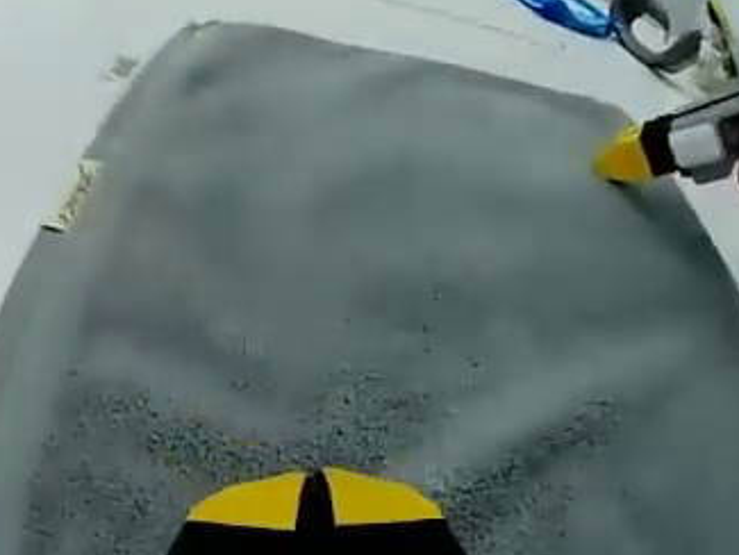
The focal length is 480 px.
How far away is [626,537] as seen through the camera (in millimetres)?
133

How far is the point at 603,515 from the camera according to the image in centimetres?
13.8

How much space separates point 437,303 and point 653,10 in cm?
77.6

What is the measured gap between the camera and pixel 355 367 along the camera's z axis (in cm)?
15.4

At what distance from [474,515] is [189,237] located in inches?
5.37

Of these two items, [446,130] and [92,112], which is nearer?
[92,112]

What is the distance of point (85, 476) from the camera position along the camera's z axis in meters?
0.107

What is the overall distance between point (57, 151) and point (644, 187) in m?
0.359

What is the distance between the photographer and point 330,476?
100 millimetres

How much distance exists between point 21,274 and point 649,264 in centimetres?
29.8

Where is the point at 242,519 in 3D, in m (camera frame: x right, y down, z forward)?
(-0.023, 0.046, 0.081)

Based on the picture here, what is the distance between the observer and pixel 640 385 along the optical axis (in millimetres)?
179

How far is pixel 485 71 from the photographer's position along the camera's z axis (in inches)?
13.45

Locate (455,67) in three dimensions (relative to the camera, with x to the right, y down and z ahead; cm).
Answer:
(6.6, -15.5, 33.0)

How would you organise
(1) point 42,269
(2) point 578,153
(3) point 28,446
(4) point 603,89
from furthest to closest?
(4) point 603,89 → (2) point 578,153 → (1) point 42,269 → (3) point 28,446

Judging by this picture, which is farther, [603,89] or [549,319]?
[603,89]

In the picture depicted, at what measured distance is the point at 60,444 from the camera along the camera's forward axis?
109mm

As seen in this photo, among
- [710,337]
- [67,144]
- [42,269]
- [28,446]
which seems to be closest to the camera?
[28,446]

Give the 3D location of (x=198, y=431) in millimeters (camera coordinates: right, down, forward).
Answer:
(-48, 44, 126)

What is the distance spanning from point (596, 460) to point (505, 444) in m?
0.039

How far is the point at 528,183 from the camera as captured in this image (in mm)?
254

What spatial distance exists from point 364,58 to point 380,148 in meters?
0.105

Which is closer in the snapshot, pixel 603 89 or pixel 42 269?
pixel 42 269
